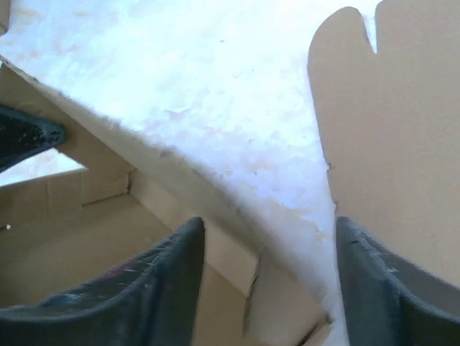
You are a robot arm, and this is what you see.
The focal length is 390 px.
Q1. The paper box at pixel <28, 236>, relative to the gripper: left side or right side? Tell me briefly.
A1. left

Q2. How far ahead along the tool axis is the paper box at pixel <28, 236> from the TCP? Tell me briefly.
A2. 4.6 centimetres in the pointing direction.

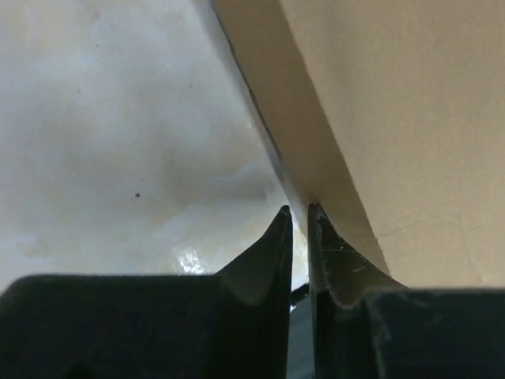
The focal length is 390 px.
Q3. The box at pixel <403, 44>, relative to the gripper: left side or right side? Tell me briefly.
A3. right

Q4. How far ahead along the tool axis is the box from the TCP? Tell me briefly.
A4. 2.2 centimetres in the pointing direction.

